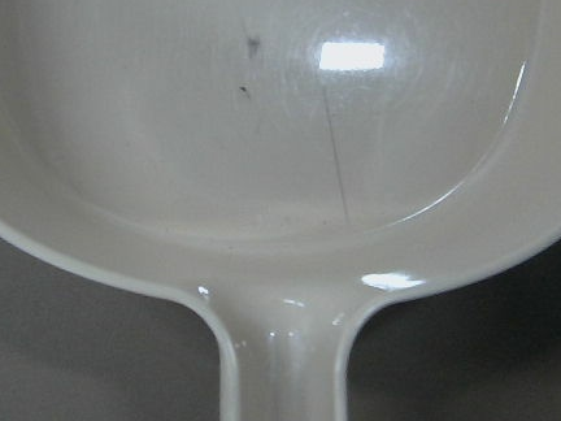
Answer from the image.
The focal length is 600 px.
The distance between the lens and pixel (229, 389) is 0.142 metres.
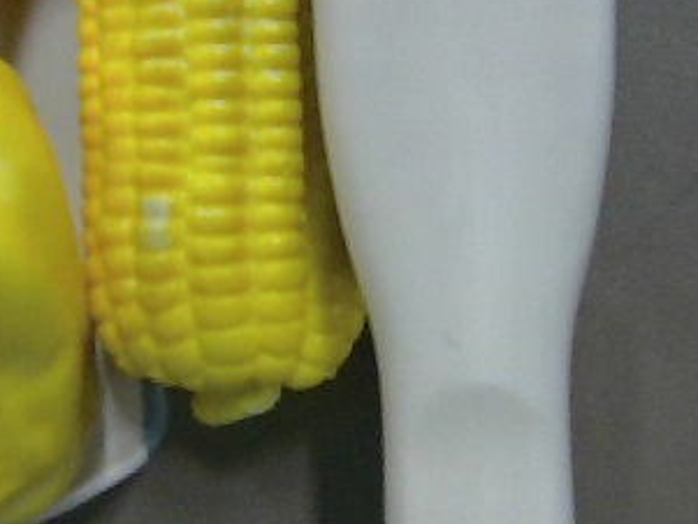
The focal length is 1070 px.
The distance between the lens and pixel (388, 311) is 0.138 metres.
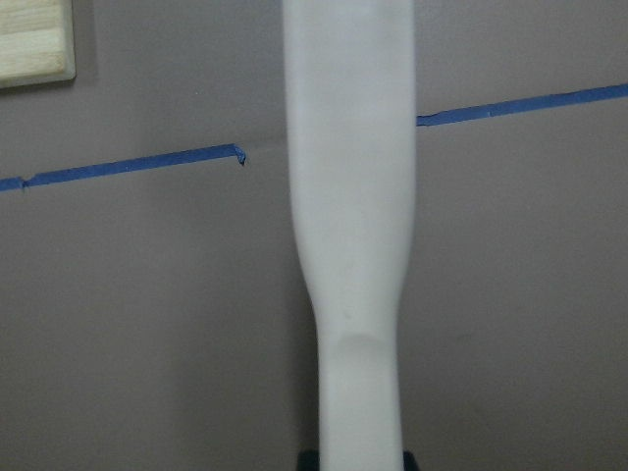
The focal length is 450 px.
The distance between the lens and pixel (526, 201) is 0.353 metres.
